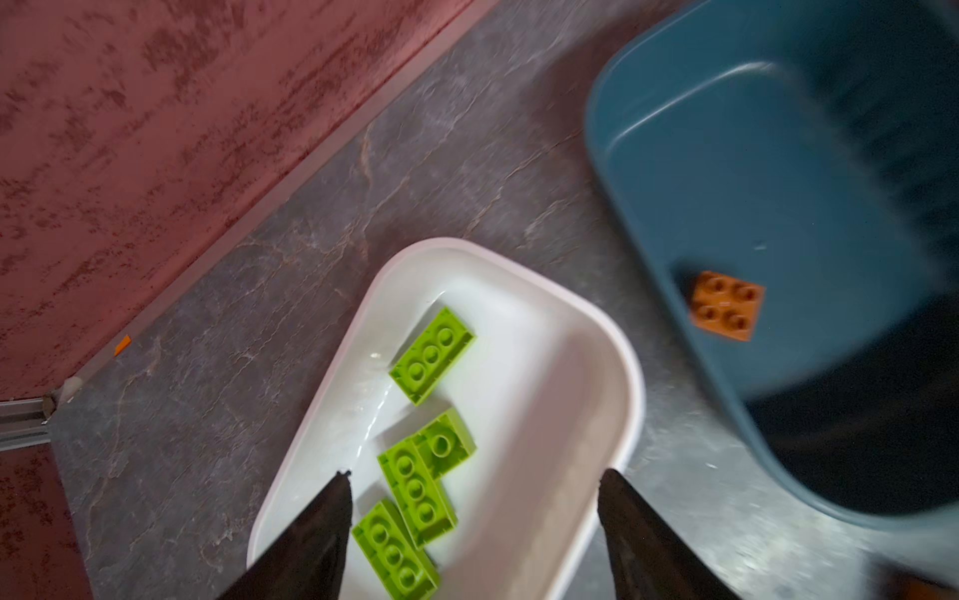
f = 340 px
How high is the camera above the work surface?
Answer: ~24.7 cm
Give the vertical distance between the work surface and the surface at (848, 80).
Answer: ~2.3 cm
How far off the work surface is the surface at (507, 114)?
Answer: ~0.0 cm
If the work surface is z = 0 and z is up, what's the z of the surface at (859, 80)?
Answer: ~2.7 cm
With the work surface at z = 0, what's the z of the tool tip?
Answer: ~15.0 cm
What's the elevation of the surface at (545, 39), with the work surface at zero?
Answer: ~0.0 cm
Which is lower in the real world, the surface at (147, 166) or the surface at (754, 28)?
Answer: the surface at (754, 28)
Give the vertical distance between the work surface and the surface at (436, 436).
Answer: ~2.6 cm
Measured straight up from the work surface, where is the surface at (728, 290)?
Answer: ~2.1 cm
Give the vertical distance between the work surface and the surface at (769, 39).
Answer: ~2.2 cm
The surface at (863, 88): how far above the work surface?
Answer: ~2.7 cm
